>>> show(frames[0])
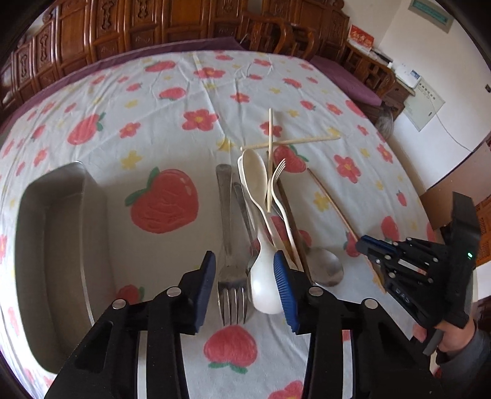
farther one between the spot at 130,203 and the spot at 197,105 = spot at 197,105
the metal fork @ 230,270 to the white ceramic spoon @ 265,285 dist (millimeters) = 37
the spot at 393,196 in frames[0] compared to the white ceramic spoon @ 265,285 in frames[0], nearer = white ceramic spoon @ 265,285 in frames[0]
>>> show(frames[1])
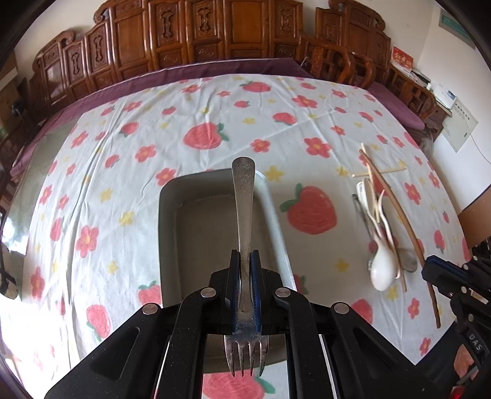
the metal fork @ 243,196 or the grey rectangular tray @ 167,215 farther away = grey rectangular tray
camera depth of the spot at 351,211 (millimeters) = 259
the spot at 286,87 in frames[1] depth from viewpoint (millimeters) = 446
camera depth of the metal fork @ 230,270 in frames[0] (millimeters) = 172
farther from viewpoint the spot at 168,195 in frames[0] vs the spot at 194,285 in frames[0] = spot at 168,195 in frames[0]
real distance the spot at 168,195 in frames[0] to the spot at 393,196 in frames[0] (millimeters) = 369
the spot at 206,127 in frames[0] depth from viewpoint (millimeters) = 250
